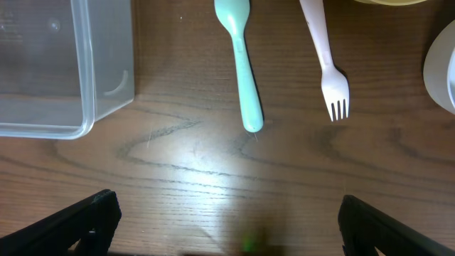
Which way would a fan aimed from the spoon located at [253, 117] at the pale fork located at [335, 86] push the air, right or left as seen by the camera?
Right

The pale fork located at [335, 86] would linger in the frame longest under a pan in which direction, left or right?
Right

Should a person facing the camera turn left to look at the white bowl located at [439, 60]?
Yes

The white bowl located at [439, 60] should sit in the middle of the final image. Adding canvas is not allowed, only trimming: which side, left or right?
Left

